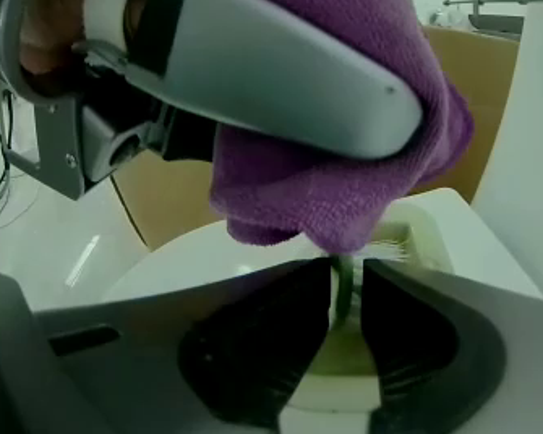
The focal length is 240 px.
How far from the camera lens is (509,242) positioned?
22.0cm

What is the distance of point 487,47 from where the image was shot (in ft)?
0.69

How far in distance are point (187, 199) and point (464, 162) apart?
0.53m

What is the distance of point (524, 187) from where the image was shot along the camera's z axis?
0.18 metres

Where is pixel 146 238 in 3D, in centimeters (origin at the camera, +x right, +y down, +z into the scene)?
(-28.1, 5.8, 56.8)

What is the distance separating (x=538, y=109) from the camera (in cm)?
13.5

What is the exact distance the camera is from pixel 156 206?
1.608ft

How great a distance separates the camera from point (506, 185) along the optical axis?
21.4 centimetres

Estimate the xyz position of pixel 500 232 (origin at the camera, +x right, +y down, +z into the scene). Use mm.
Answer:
(288, 42, 237)

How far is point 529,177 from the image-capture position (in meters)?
0.17

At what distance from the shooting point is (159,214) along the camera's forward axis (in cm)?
50.5

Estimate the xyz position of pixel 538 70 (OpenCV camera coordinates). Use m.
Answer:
(0.266, -0.131, 0.118)

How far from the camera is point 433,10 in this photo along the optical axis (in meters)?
0.29
